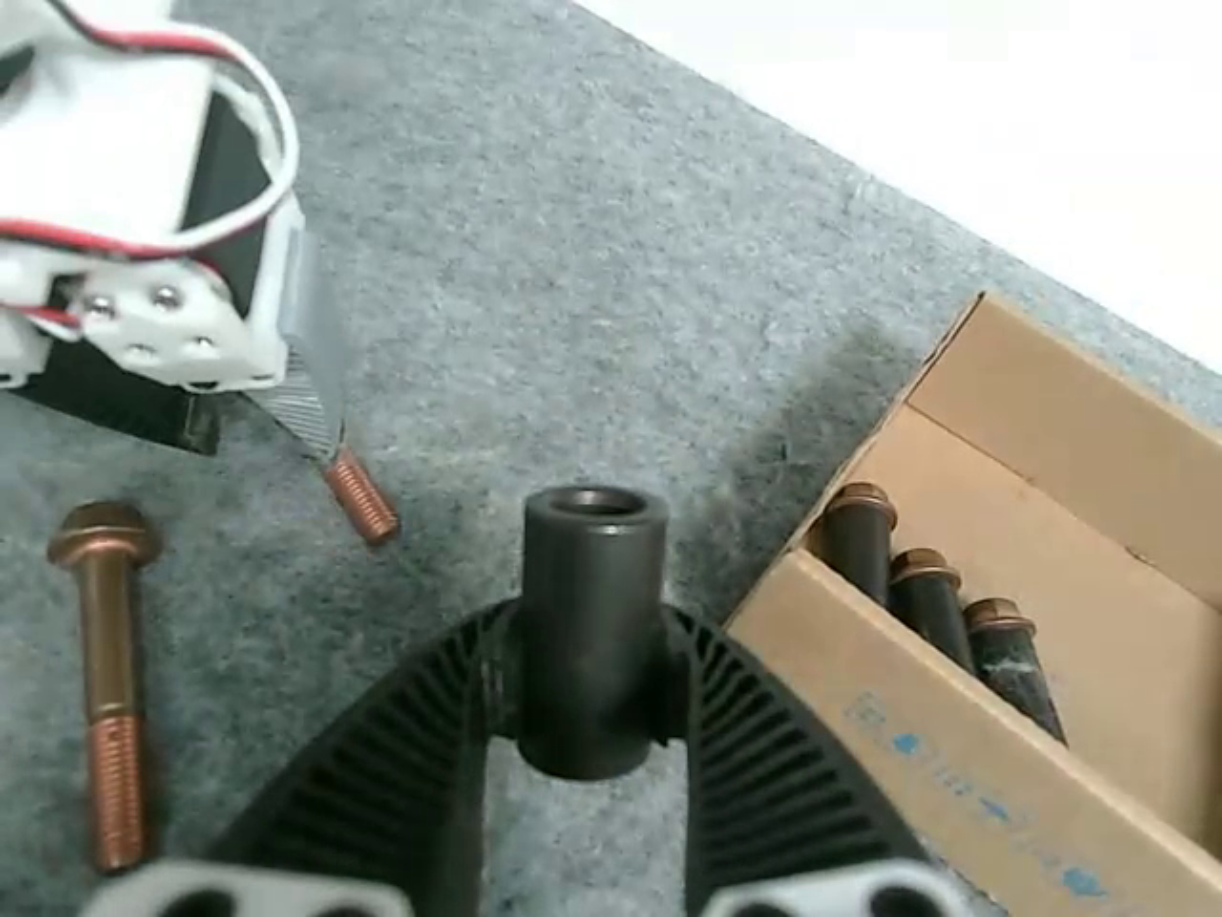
(1) What's the biggest dimension of the black sleeve? A rough figure will do. Say it as you would aloud.
Solution: four centimetres
(2) gripper aperture needed for the black sleeve? A rough figure will do. Say it as you would aloud.
Solution: two centimetres
(3) Compute the depth of the black sleeve in camera coordinates. A rough figure will do. Say it as you would aloud.
Solution: eleven centimetres
